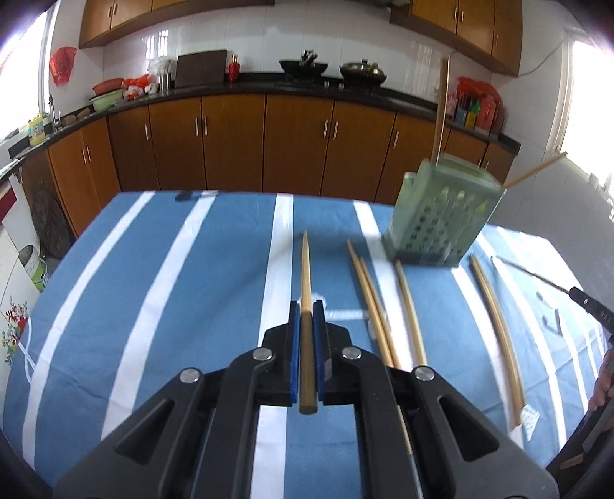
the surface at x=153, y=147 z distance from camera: 115.5 cm
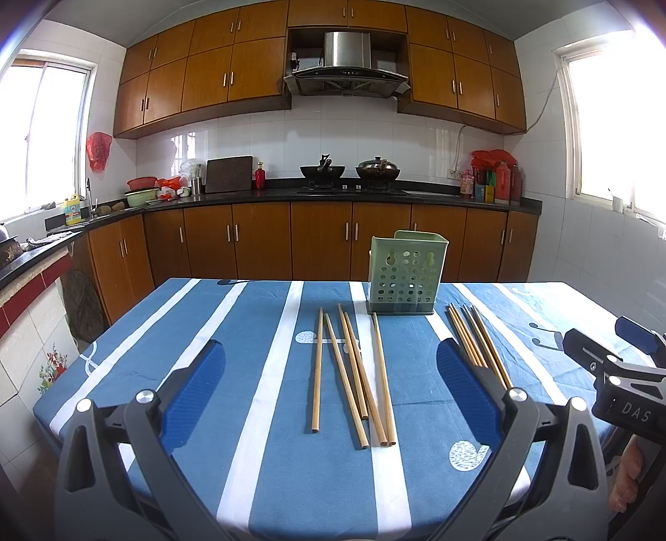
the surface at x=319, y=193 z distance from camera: 151.0 cm
